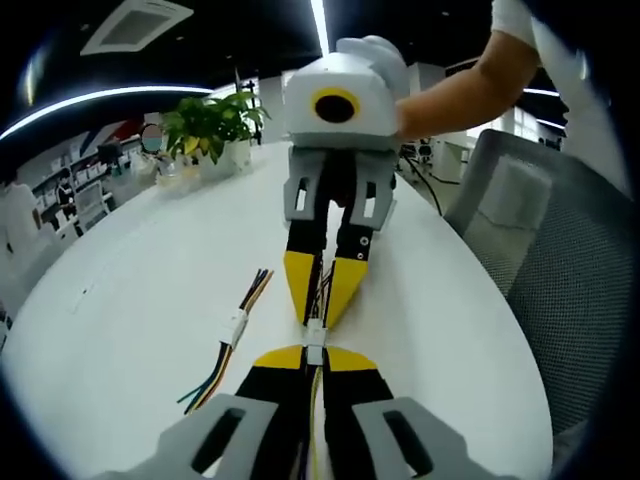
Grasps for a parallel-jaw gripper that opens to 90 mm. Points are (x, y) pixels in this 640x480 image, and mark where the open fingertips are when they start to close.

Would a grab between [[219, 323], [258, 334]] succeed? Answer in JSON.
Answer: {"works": true}

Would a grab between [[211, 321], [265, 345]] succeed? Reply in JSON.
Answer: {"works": true}

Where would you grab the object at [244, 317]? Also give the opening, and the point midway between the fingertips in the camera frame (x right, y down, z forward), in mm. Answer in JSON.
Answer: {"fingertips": [[217, 334], [249, 343]], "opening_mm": 32, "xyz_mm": [-66, 71, 146]}

